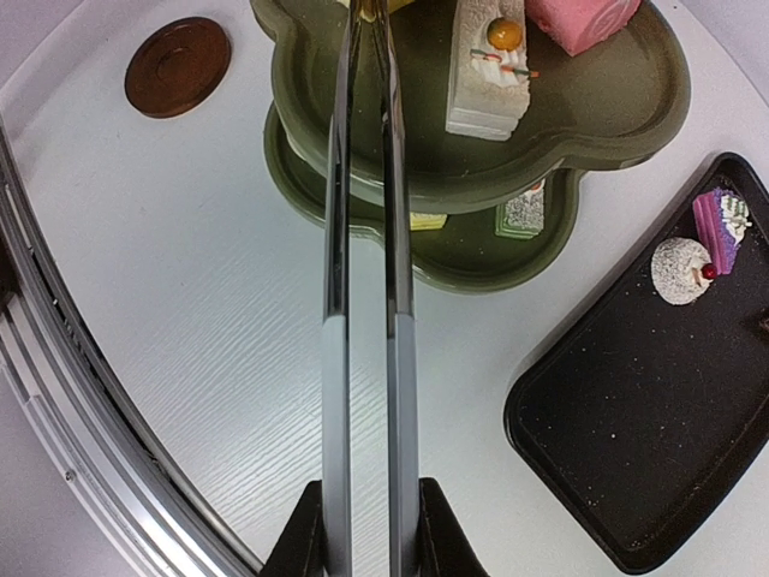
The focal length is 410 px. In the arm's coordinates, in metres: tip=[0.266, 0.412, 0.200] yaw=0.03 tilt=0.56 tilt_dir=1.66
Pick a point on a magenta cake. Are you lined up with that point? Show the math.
Magenta cake: pixel (722, 215)
Spot straight below the gripper: (385, 388)
Offset right in the picture ≈ 0.286 m
Offset up in the picture ≈ 0.122 m
Picture right, in the arm's axes = (cos(yaw), sin(yaw)) = (cos(0.03), sin(0.03)) = (1.000, 0.030)
Picture up, in the arm's axes = (-sin(yaw), cos(yaw)) = (-0.030, 1.000)
Move = offset right × picture right + offset up × picture up = 0.286 × (1.000, 0.030) + 0.122 × (-0.030, 1.000) = (0.282, 0.131) m
Goal = tip + move = (0.266, 0.412) + (0.282, 0.131) = (0.548, 0.543) m
Distance to move = √(0.282² + 0.131²) = 0.311 m
Lined up (within 0.02 m)? 0.311 ≥ 0.02, so no
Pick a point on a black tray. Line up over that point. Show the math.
Black tray: pixel (639, 420)
Spot straight below the gripper: (385, 388)
Offset right in the picture ≈ 0.210 m
Offset up in the picture ≈ -0.041 m
Picture right, in the arm's axes = (cos(yaw), sin(yaw)) = (cos(0.03), sin(0.03)) = (1.000, 0.030)
Picture up, in the arm's axes = (-sin(yaw), cos(yaw)) = (-0.030, 1.000)
Move = offset right × picture right + offset up × picture up = 0.210 × (1.000, 0.030) + (-0.041) × (-0.030, 1.000) = (0.211, -0.035) m
Goal = tip + move = (0.266, 0.412) + (0.211, -0.035) = (0.477, 0.377) m
Distance to move = √(0.211² + (-0.035)²) = 0.214 m
Lined up already (within 0.02 m)? 0.214 ≥ 0.02, so no
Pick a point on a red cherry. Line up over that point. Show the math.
Red cherry: pixel (709, 271)
Spot straight below the gripper: (385, 388)
Offset right in the picture ≈ 0.255 m
Offset up in the picture ≈ 0.075 m
Picture right, in the arm's axes = (cos(yaw), sin(yaw)) = (cos(0.03), sin(0.03)) = (1.000, 0.030)
Picture up, in the arm's axes = (-sin(yaw), cos(yaw)) = (-0.030, 1.000)
Move = offset right × picture right + offset up × picture up = 0.255 × (1.000, 0.030) + 0.075 × (-0.030, 1.000) = (0.253, 0.083) m
Goal = tip + move = (0.266, 0.412) + (0.253, 0.083) = (0.519, 0.495) m
Distance to move = √(0.253² + 0.083²) = 0.266 m
Lined up already (within 0.02 m)? 0.266 ≥ 0.02, so no
